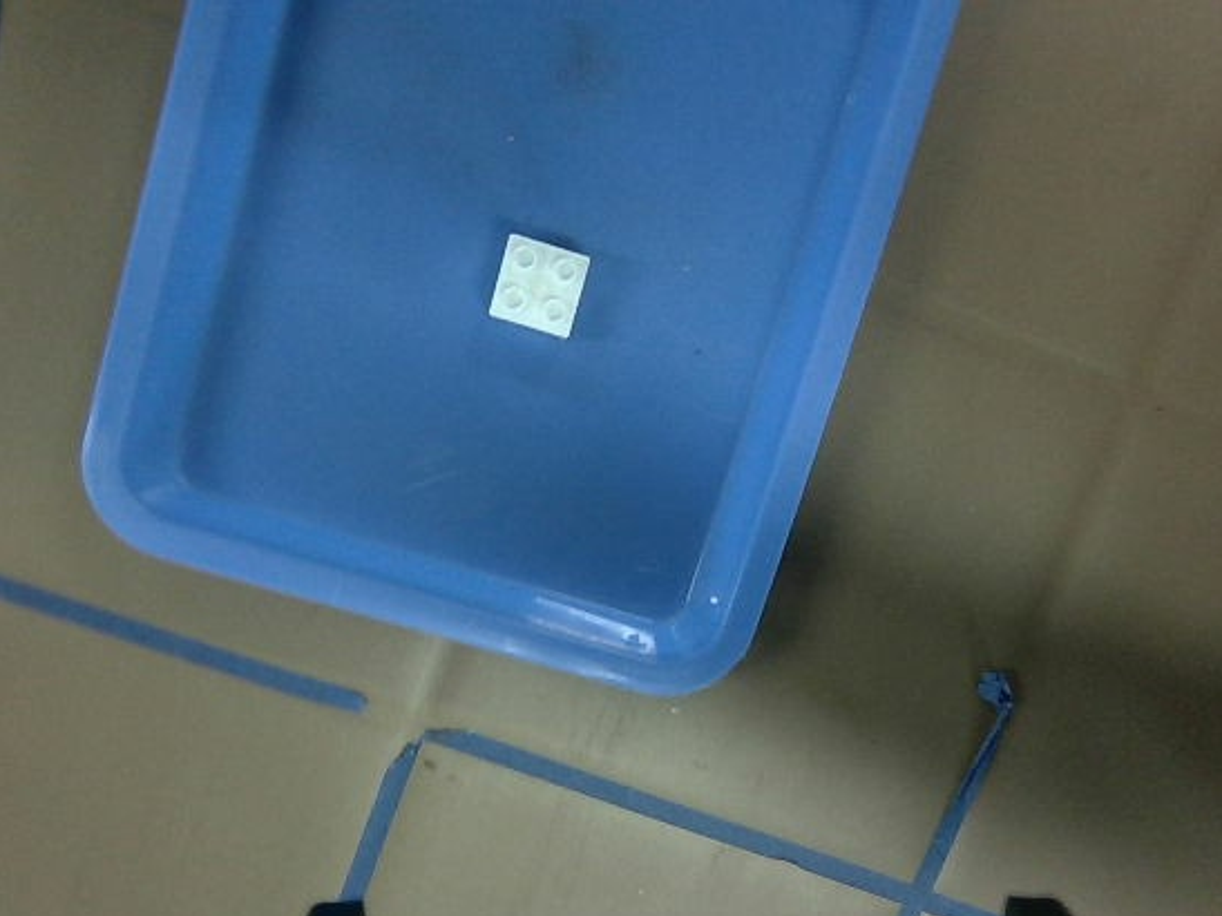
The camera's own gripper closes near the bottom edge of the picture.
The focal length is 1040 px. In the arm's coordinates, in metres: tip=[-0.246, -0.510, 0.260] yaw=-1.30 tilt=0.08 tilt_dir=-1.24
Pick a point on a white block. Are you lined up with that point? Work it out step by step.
White block: at (541, 278)
Going straight down, the gripper lands at: (593, 608)
Gap right in the picture ~ -0.018 m
Gap up in the picture ~ 0.133 m
Picture right, in the arm's axes = (cos(yaw), sin(yaw)) = (cos(-1.30), sin(-1.30)) = (0.267, -0.964)
Picture up, in the arm's axes = (-sin(yaw), cos(yaw)) = (0.964, 0.267)
Move = gap right * picture right + gap up * picture up = -0.018 * (0.267, -0.964) + 0.133 * (0.964, 0.267) = (0.123, 0.053) m
Goal = tip + move = (-0.246, -0.510) + (0.123, 0.053) = (-0.123, -0.457) m
Length of the move = sqrt(0.123**2 + 0.053**2) = 0.134 m
Lined up (within 0.02 m)? 0.134 >= 0.02, so no
